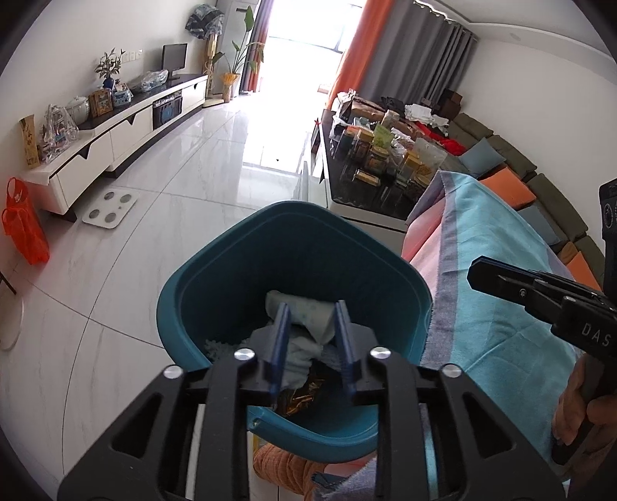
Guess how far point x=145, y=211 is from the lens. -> Relative to the camera, point x=145, y=211 sits at a depth of 37.8 in.
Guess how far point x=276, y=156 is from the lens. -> Relative to the camera, point x=276, y=156 sits at a depth of 65.8 in.
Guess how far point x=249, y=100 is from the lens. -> Relative to the camera, point x=249, y=100 sits at a depth of 99.3 in.
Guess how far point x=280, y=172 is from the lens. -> Relative to the camera, point x=280, y=172 sits at a depth of 60.2 in.
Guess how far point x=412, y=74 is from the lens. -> Relative to the camera, point x=412, y=74 sits at a depth of 97.4 in.
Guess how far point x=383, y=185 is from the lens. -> Relative to the camera, point x=383, y=185 sits at a depth of 35.4 in.
